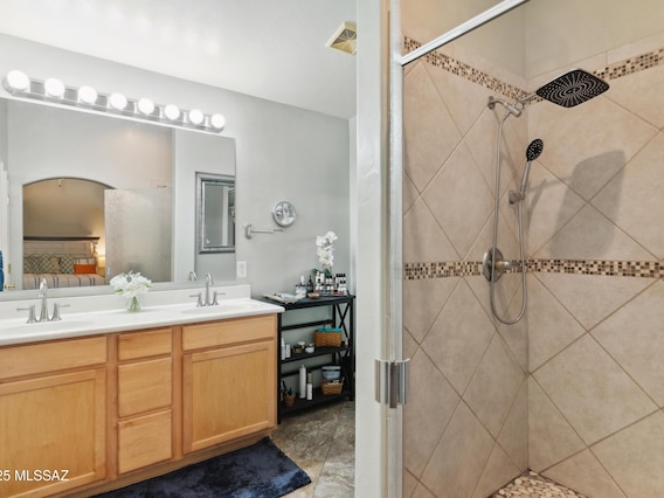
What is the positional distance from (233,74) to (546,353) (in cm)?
243

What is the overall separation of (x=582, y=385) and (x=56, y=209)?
283 centimetres

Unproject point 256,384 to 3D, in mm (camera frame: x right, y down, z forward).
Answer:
(-458, 825, 2336)

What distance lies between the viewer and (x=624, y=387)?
1.41 m

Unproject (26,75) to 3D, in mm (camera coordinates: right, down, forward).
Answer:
(-1697, -965, 2163)

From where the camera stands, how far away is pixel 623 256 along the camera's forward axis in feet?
4.61

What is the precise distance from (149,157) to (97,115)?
1.17 feet

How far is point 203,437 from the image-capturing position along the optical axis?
2148mm

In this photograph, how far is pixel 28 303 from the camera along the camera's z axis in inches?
83.6

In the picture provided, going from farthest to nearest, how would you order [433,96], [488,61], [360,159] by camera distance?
[488,61] → [433,96] → [360,159]

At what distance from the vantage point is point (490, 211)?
141 cm

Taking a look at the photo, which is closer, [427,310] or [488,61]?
[427,310]

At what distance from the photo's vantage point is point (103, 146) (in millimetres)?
2389

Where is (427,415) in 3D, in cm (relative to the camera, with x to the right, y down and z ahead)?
(30, 52, 118)

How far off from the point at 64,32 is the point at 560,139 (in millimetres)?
2536

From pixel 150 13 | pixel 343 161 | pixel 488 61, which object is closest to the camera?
pixel 488 61

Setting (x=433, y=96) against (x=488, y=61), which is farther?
(x=488, y=61)

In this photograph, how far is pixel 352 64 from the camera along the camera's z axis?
239 centimetres

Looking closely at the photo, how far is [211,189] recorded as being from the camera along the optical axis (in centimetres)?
273

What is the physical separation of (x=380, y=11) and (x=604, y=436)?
1.71 metres

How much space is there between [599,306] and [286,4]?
191 cm

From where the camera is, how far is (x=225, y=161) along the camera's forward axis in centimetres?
279
